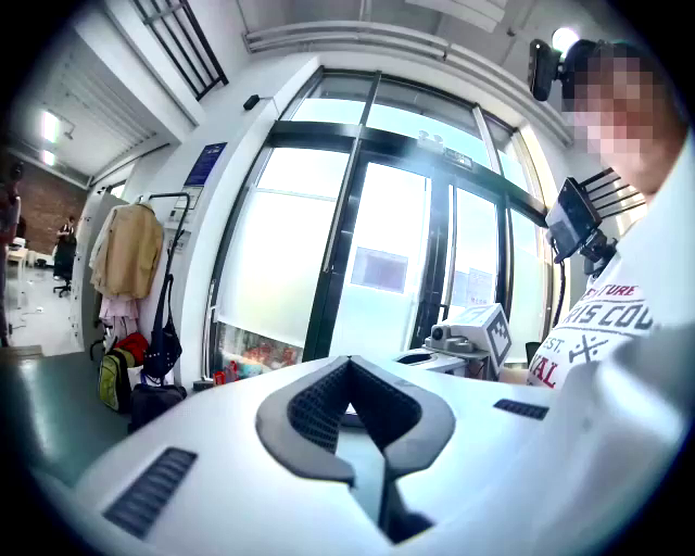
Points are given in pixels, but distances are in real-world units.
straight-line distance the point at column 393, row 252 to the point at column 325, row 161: 146 cm.
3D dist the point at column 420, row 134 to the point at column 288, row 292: 269 cm.
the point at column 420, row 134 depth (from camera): 173 cm.
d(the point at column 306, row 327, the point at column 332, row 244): 90 cm.
